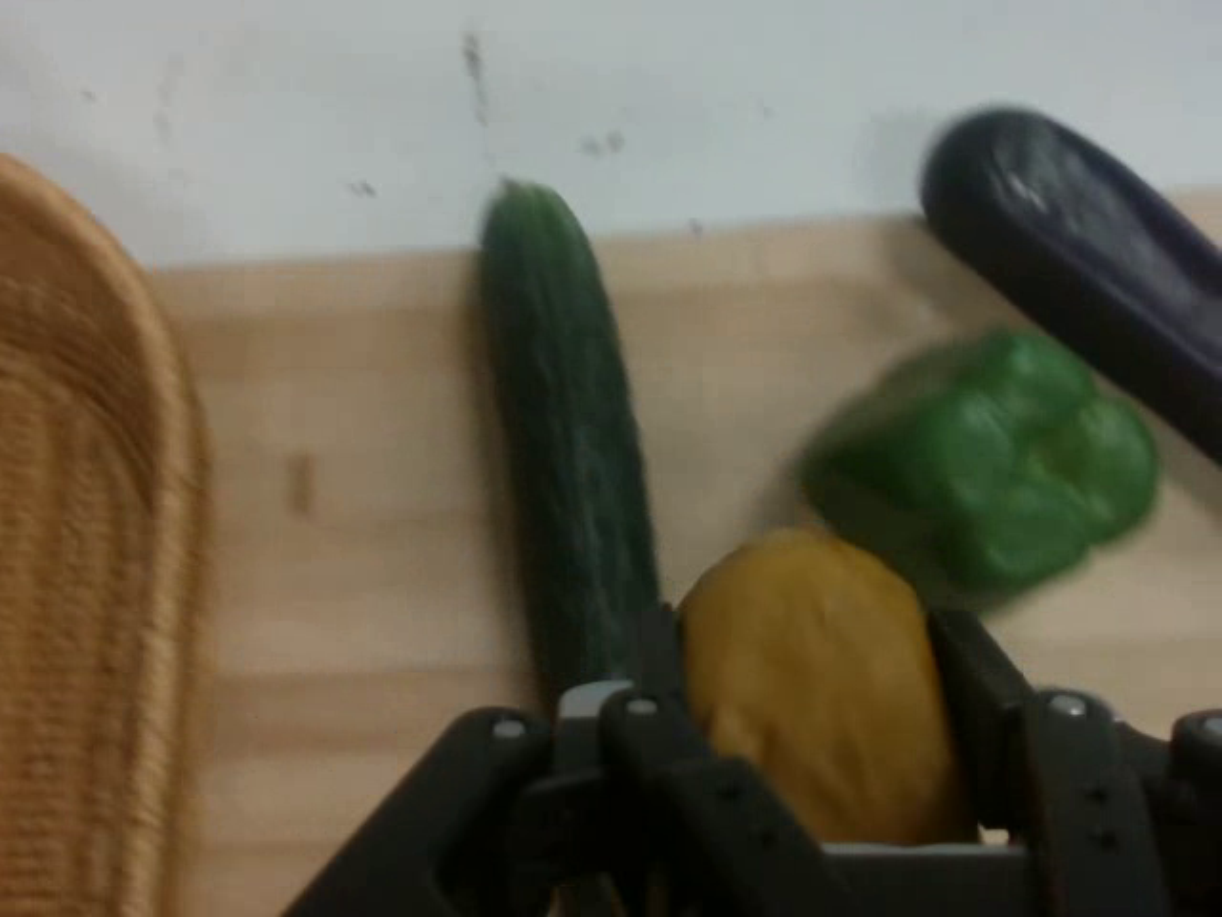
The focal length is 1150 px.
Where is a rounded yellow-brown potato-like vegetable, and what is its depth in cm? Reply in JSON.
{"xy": [812, 669], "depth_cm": 15.8}
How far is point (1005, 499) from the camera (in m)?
0.26
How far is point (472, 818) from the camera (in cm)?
11.6
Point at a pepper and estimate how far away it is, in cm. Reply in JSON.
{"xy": [982, 469], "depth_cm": 26.1}
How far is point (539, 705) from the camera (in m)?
0.33
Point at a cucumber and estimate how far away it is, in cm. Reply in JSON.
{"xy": [554, 335], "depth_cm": 32.0}
